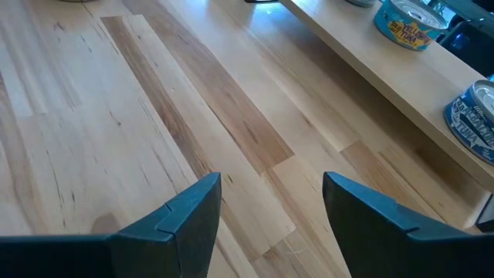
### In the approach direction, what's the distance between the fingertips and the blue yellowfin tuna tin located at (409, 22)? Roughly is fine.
24 cm

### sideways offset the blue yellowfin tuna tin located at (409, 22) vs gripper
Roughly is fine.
Right by 18 cm

